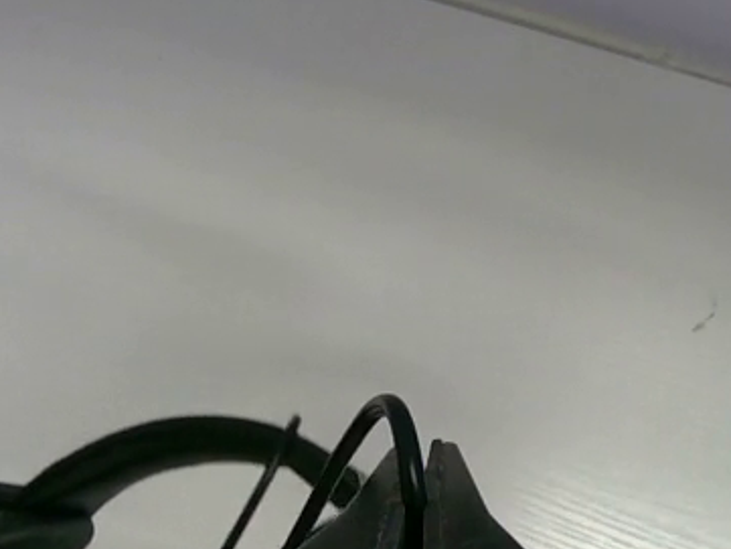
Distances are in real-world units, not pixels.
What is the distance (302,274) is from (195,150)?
124mm

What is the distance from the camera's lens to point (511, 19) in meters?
0.60

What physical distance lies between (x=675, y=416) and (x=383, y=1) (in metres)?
0.37

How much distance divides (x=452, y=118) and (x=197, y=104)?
0.18m

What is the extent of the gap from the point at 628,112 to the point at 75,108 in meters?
0.38

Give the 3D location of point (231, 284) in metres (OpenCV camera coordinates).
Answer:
(-0.082, 0.007, 0.509)

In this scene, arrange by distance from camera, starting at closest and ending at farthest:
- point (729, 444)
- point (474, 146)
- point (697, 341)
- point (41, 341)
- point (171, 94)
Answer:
point (729, 444)
point (697, 341)
point (41, 341)
point (474, 146)
point (171, 94)

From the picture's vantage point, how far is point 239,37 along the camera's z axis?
2.014 feet

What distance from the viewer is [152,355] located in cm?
49.0

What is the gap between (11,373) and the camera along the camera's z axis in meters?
0.49

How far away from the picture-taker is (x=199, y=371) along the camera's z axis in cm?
48.2

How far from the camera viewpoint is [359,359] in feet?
1.56

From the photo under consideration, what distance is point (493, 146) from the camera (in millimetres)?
545

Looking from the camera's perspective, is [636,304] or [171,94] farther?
[171,94]

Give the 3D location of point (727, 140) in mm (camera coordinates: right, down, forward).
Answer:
(246, -91, 531)

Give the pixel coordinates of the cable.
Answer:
(391, 408)

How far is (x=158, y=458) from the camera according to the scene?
0.26 m

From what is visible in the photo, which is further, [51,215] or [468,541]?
[51,215]
